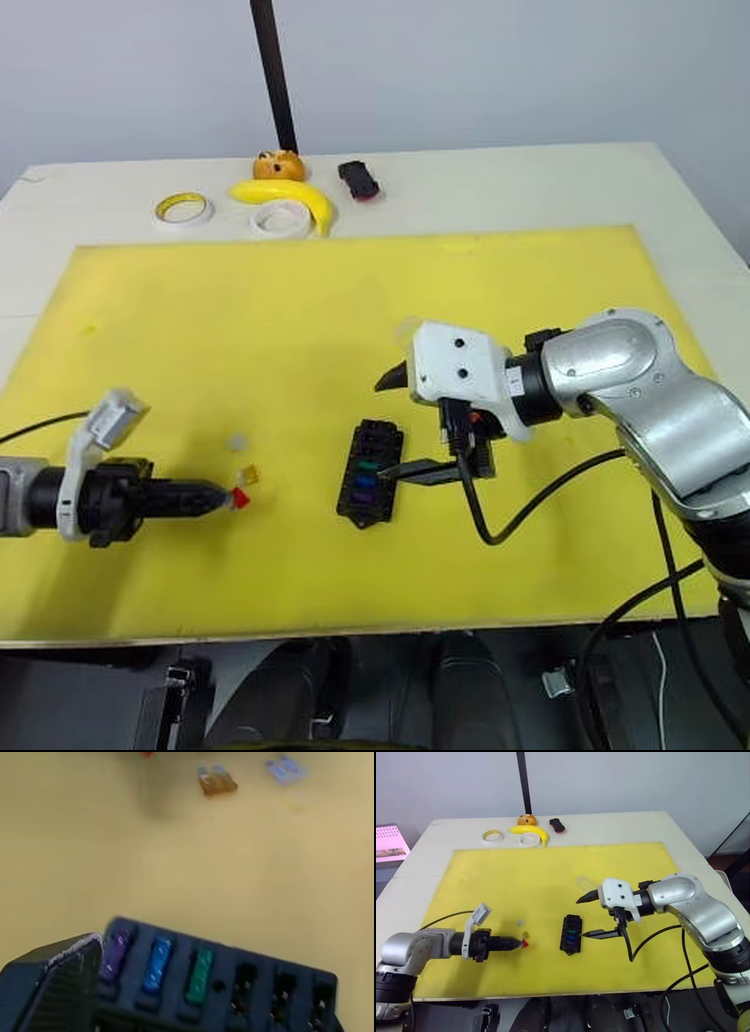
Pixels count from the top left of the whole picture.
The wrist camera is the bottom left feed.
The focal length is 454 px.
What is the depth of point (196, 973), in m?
0.164
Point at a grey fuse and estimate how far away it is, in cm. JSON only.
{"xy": [285, 768], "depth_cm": 25.8}
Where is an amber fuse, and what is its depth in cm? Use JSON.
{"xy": [216, 780], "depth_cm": 24.1}
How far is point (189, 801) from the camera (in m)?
0.237
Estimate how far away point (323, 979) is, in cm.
17.4
